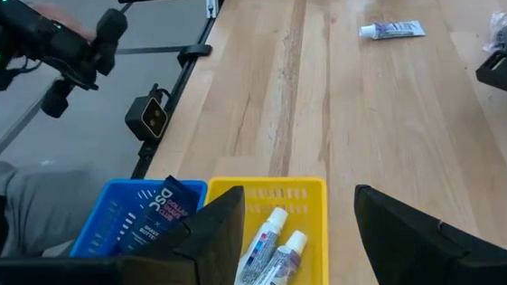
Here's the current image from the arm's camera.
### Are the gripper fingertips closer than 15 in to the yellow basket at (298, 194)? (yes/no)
yes

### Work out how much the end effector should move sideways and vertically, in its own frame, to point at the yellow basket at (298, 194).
right by 0.6 in / down by 3.4 in

